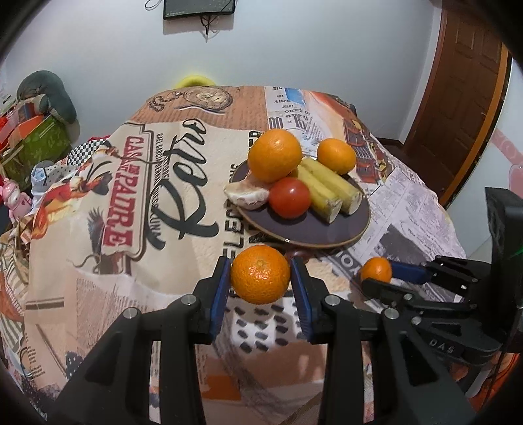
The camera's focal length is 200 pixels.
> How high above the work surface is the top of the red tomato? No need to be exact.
approx. 0.04 meters
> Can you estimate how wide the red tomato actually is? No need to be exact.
approx. 0.05 meters
